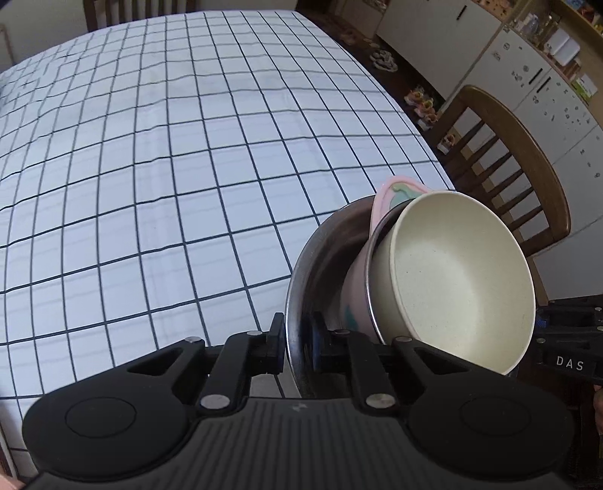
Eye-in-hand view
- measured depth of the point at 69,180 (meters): 0.202
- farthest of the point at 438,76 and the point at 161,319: point at 438,76
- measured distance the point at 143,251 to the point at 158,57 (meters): 0.311
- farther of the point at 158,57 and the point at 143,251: point at 158,57
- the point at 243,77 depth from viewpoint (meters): 0.312
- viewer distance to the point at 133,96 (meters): 0.260
